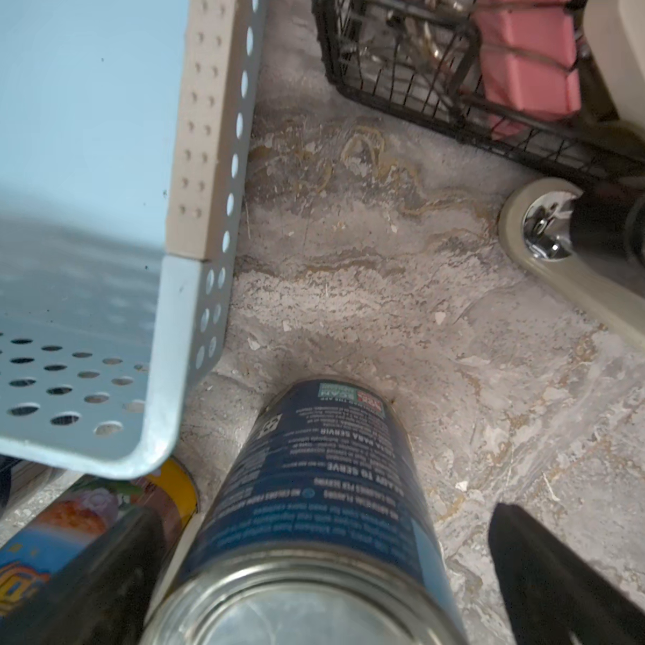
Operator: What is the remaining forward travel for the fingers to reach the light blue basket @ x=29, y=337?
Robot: 3.5in.
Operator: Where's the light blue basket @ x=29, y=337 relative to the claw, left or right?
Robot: Left.
